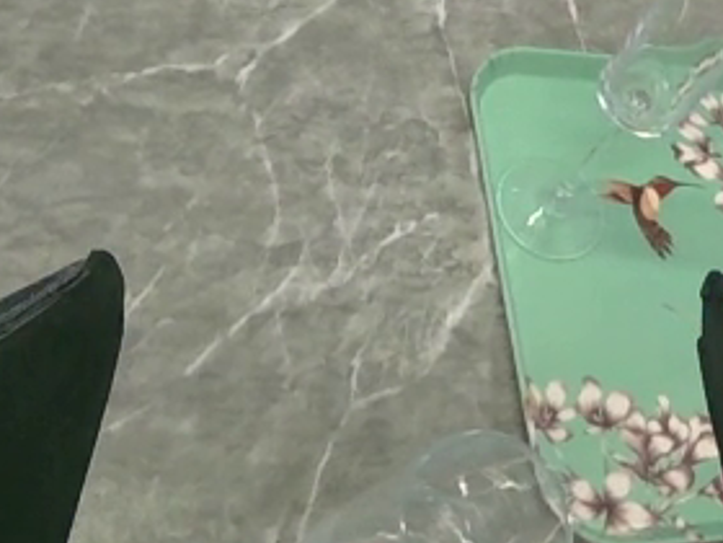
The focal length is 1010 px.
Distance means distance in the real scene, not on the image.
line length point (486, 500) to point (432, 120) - 22.7cm
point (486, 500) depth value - 52.0cm
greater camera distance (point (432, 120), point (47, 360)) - Point (432, 120)
